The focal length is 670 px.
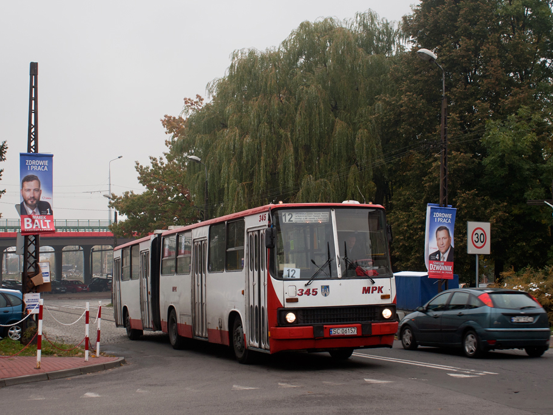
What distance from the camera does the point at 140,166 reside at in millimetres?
52676

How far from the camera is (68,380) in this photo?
1148 centimetres

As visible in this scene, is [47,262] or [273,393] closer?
[273,393]

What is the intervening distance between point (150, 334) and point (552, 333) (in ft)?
45.4

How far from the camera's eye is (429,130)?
3431 centimetres

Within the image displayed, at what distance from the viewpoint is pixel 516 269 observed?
34621 mm

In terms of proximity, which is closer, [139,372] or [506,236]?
[139,372]

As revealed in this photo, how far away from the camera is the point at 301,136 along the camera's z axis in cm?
3352

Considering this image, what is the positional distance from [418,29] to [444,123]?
48.7ft

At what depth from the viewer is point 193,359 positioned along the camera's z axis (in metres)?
14.9

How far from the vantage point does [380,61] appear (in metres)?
35.9

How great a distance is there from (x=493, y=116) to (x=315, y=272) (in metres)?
24.7

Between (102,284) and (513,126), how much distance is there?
59236 mm

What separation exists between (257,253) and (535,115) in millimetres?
22652

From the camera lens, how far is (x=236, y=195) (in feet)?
111

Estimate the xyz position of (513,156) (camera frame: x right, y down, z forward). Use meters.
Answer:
(10.99, -2.37, 31.00)

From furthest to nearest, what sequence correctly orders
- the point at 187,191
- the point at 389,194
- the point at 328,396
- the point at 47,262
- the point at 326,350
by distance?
the point at 187,191, the point at 389,194, the point at 47,262, the point at 326,350, the point at 328,396

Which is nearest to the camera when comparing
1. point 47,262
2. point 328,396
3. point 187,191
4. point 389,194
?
point 328,396

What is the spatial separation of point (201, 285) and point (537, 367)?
741cm

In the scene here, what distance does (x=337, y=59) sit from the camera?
1353 inches

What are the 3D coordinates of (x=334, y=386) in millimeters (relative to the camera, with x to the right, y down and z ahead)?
(848, 2625, 9857)

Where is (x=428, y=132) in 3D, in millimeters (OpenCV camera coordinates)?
(7801, -3823, 34244)

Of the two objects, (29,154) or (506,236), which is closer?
(29,154)
